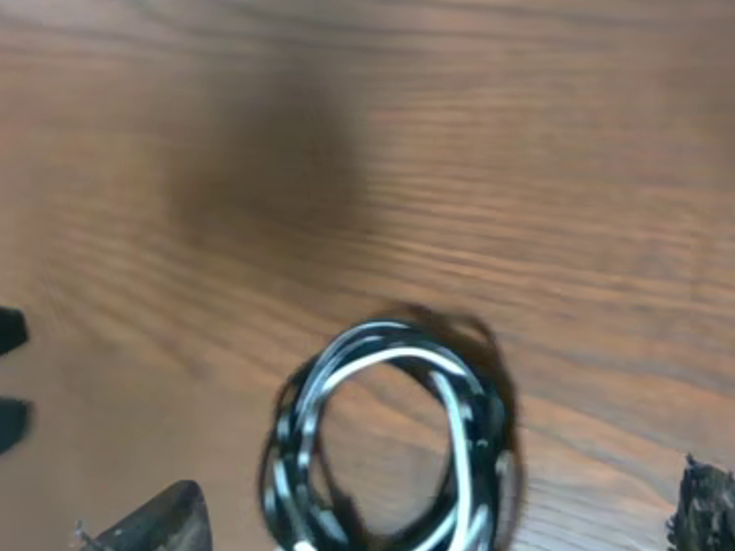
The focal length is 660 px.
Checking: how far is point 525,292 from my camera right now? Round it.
28 centimeters
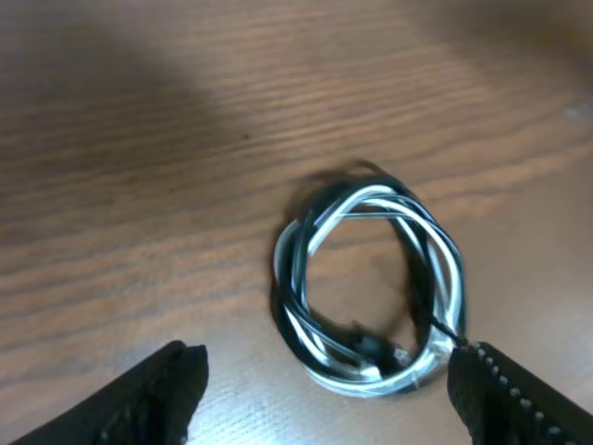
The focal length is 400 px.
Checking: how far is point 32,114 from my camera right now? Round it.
20 centimeters
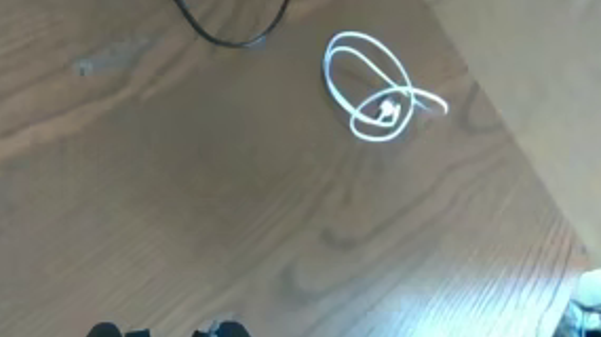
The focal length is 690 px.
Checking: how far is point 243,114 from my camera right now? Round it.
62 centimeters
